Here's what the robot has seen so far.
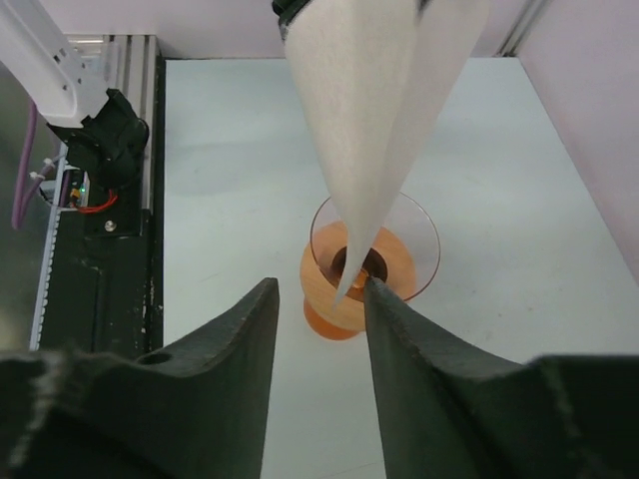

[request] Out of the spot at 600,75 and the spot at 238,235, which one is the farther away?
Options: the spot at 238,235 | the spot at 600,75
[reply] the spot at 600,75
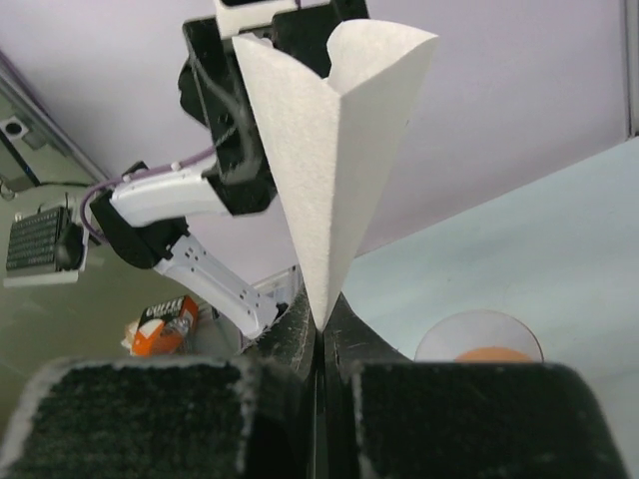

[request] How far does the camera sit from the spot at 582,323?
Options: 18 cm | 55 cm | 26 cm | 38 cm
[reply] 55 cm
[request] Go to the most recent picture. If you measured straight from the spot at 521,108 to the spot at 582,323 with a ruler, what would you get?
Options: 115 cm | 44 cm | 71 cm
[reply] 44 cm
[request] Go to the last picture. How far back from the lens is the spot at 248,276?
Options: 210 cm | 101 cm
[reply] 101 cm
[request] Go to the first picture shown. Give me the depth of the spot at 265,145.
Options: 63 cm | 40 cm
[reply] 63 cm
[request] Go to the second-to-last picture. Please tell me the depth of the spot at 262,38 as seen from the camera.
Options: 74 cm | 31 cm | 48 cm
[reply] 74 cm
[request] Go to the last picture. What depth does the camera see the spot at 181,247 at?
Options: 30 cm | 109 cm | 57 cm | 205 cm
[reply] 57 cm
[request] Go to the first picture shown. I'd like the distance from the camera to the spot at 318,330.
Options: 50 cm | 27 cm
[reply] 50 cm
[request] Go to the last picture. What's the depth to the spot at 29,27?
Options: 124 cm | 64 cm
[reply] 64 cm
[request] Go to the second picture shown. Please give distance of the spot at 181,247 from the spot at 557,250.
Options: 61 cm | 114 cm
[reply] 61 cm
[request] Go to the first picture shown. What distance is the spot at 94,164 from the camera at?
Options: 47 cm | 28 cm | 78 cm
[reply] 47 cm
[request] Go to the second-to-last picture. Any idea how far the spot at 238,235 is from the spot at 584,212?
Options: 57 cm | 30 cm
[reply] 57 cm
